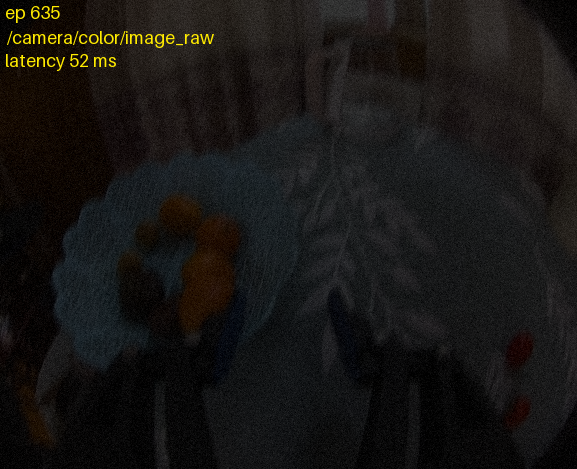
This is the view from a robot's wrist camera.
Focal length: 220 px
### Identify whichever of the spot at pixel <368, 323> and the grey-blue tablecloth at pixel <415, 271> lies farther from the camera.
the grey-blue tablecloth at pixel <415, 271>

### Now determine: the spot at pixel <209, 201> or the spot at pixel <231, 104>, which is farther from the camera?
the spot at pixel <231, 104>

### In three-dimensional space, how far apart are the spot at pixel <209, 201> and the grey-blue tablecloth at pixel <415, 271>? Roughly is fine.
approx. 21 centimetres

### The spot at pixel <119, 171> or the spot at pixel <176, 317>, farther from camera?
the spot at pixel <119, 171>

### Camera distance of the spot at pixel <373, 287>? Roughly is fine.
approx. 16 centimetres

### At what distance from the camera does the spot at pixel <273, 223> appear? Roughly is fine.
approx. 18 centimetres

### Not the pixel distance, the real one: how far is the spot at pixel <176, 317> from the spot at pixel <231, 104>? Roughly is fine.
approx. 66 centimetres

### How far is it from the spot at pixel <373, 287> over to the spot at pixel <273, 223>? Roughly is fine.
approx. 9 centimetres

